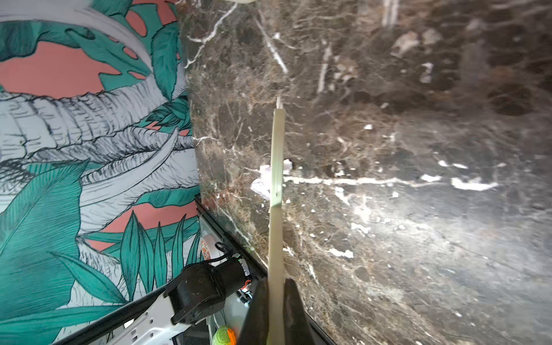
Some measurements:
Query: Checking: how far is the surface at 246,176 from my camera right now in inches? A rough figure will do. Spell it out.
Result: fourteen inches
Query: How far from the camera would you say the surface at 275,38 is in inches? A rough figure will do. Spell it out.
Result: nine inches
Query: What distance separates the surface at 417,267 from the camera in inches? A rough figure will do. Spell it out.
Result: seven inches
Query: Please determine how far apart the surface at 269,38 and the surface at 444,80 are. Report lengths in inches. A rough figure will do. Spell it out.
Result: eight inches
